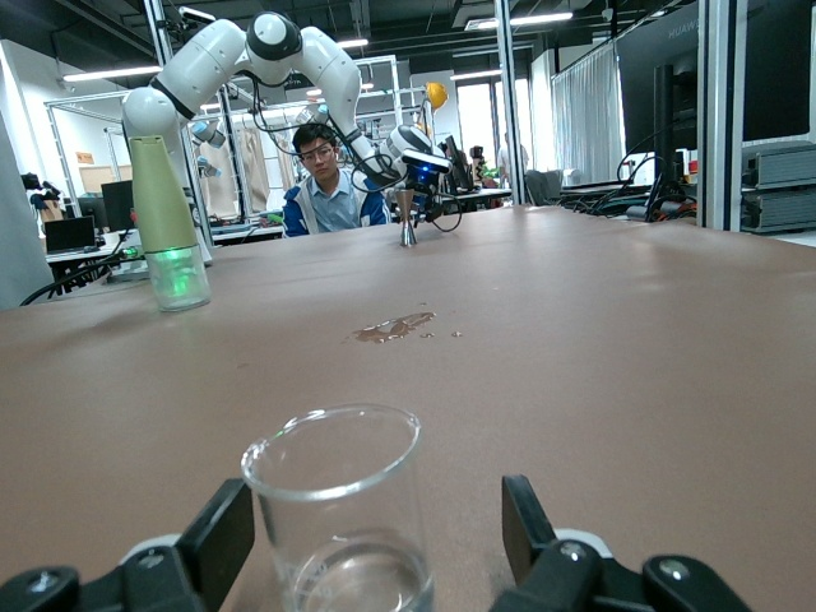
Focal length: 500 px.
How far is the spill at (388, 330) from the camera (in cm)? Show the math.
True size ~ 7.4 cm
Endpoints: (357, 338), (431, 319)
Apparent size = sqrt((431 - 357)**2 + (338 - 319)**2) = 76 px
Depth = focal length * true size / apparent size = 500 * 7.4 / 76 = 48.7 cm
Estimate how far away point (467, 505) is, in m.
0.20
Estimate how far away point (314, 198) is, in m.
2.18
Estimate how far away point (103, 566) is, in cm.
18.9
